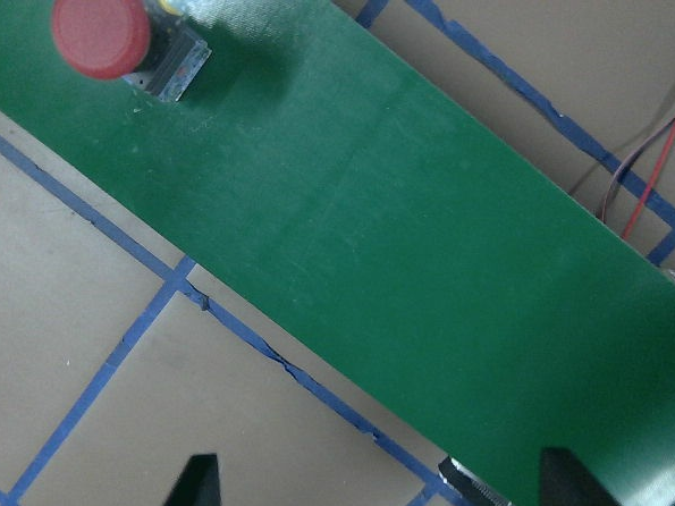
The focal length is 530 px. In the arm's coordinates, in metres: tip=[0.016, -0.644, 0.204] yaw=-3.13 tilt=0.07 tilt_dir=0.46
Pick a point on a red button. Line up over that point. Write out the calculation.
Red button: at (101, 36)
Spot straight below the gripper: (375, 343)
Offset right in the image ≈ -0.105 m
Offset up in the image ≈ 0.144 m
Image right, in the arm's axes = (cos(yaw), sin(yaw)) = (cos(-3.13), sin(-3.13)) = (-1.000, -0.012)
Image up, in the arm's axes = (-sin(yaw), cos(yaw)) = (0.012, -1.000)
Move = offset right × image right + offset up × image up = -0.105 × (-1.000, -0.012) + 0.144 × (0.012, -1.000) = (0.107, -0.143) m
Goal = tip + move = (0.016, -0.644) + (0.107, -0.143) = (0.123, -0.787) m
Distance to move = √(0.107² + (-0.143)²) = 0.179 m
Lined up already (within 0.02 m)? 0.179 ≥ 0.02, so no
